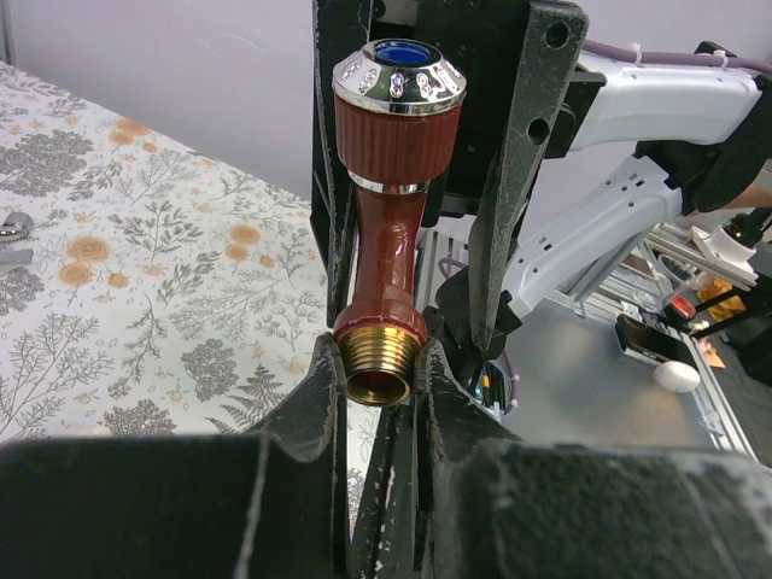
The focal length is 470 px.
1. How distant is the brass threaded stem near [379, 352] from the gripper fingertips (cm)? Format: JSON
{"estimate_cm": 2.2}
